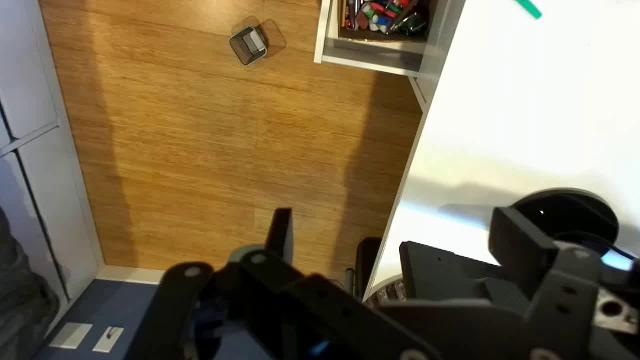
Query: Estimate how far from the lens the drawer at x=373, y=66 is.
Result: 80.2 centimeters
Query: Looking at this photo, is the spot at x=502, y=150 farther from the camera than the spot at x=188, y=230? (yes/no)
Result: no
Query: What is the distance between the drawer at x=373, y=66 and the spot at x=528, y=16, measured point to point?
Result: 35.9 centimeters
